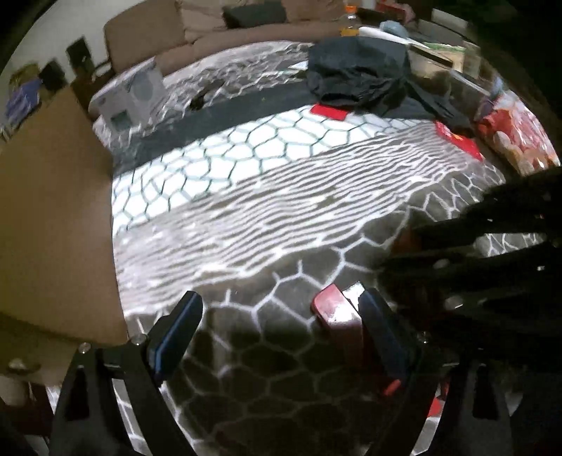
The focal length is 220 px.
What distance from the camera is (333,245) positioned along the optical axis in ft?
0.506

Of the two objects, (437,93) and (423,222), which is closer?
(423,222)

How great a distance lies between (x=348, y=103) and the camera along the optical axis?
229 millimetres

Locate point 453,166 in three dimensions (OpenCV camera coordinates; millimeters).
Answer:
(206, -82, 187)

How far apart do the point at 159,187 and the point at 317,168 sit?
0.530 feet

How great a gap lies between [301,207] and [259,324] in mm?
95

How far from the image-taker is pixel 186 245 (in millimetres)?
163

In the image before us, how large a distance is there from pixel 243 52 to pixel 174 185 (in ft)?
1.510

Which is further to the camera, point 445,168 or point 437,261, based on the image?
point 445,168

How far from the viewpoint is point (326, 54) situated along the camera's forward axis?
252 mm

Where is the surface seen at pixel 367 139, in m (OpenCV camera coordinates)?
(0.097, -0.107, 0.211)

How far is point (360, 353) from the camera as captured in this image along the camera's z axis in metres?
0.105

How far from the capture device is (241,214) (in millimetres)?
173

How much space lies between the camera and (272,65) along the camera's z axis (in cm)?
35.4

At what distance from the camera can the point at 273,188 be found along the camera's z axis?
0.183 metres

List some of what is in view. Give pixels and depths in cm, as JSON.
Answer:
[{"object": "patterned blanket", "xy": [281, 210], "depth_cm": 17.2}, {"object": "red packets", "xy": [337, 308], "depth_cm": 11.4}]

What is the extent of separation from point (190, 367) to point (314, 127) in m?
0.259

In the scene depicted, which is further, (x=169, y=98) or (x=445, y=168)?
(x=169, y=98)
